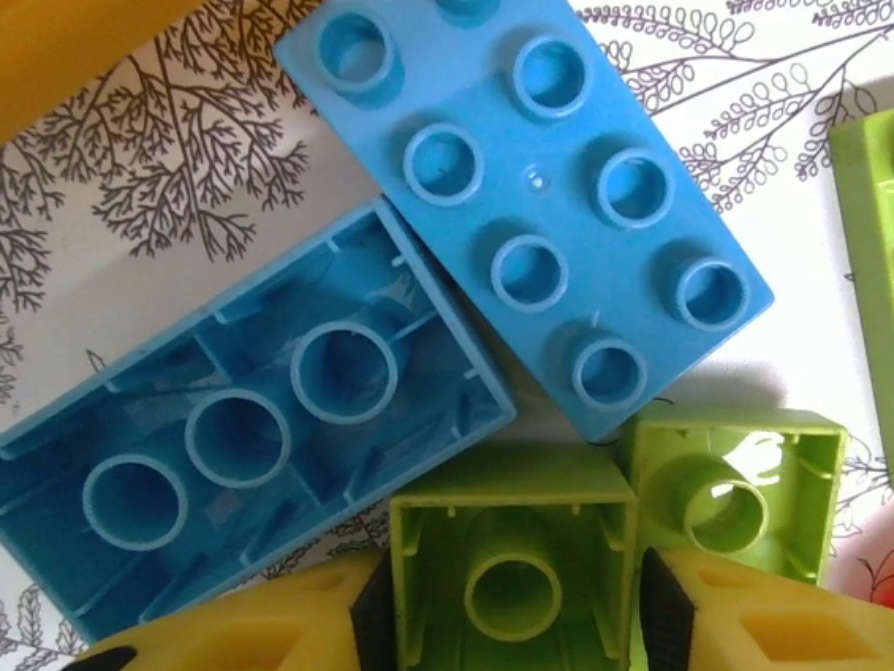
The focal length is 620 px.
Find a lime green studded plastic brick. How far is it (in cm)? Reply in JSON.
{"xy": [515, 538], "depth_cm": 8.5}
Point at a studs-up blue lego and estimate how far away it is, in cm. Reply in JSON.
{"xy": [465, 84], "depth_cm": 7.3}
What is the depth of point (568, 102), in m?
0.07
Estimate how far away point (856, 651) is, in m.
0.06
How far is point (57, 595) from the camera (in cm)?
7.8
